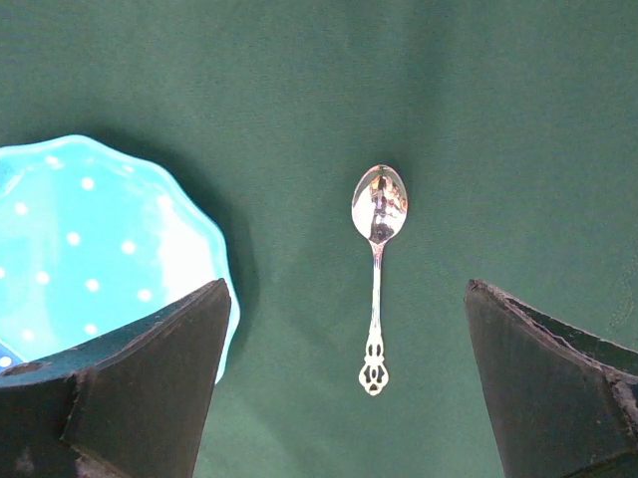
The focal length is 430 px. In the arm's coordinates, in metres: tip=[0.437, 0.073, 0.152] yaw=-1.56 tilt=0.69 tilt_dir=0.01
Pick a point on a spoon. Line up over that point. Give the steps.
Spoon: at (380, 199)
Going straight down, the gripper lands at: (348, 225)
Offset right in the picture: about 0.018 m
Offset up in the picture: about 0.020 m
Picture right, in the arm's axes = (cos(yaw), sin(yaw)) = (cos(-1.56), sin(-1.56)) = (0.011, -1.000)
Picture up, in the arm's axes = (-sin(yaw), cos(yaw)) = (1.000, 0.011)
Move = offset right * picture right + offset up * picture up = 0.018 * (0.011, -1.000) + 0.020 * (1.000, 0.011) = (0.020, -0.018) m
Target = tip + move = (0.437, 0.073) + (0.020, -0.018) = (0.457, 0.055) m
Distance to move = sqrt(0.020^2 + (-0.018)^2) = 0.027 m
Already lined up (within 0.02 m)? 0.027 >= 0.02, so no
